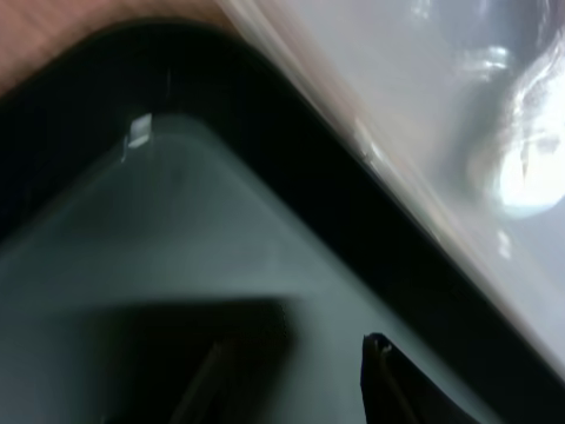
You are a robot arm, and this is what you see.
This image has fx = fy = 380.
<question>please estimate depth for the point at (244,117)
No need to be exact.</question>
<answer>The point at (244,117) lies at roughly 120 mm from the camera.</answer>
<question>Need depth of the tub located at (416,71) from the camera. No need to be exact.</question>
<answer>The tub located at (416,71) is at a depth of 144 mm.</answer>
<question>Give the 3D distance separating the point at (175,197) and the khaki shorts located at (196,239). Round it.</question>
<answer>I don't see the khaki shorts anywhere in the frame.</answer>
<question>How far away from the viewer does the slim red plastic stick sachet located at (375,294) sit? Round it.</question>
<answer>The camera can't see the slim red plastic stick sachet from here.</answer>
